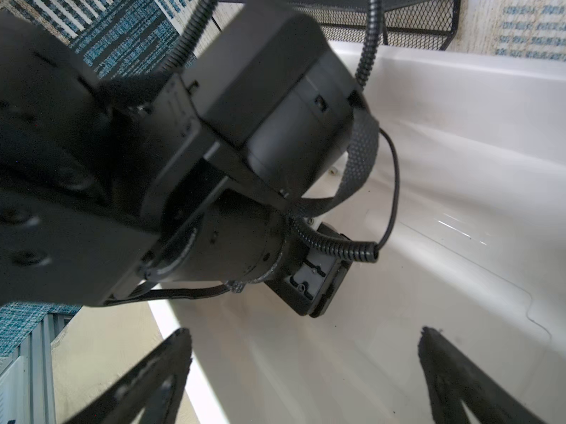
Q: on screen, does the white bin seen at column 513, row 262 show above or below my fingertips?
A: above
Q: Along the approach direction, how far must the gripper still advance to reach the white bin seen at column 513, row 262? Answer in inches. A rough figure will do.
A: ~5 inches
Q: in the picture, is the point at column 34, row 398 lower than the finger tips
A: yes
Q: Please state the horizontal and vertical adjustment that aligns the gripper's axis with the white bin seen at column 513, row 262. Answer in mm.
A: right: 199 millimeters, down: 57 millimeters
